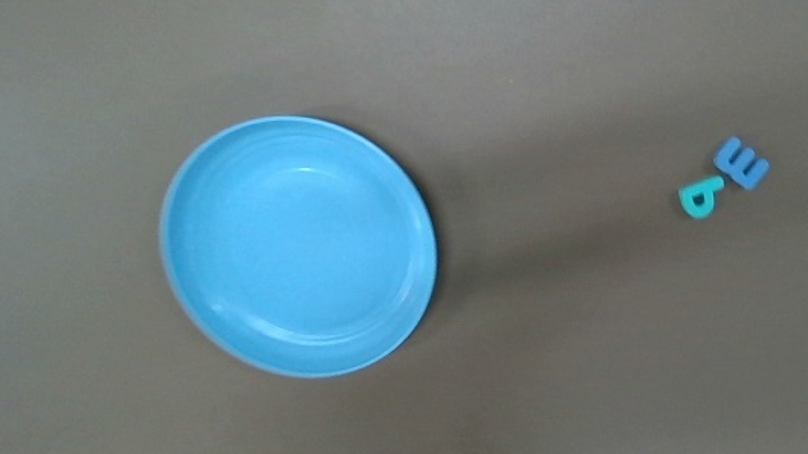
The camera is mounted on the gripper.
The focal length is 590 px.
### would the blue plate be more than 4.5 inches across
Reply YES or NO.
YES

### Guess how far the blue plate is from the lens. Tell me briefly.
Depth: 17 inches.

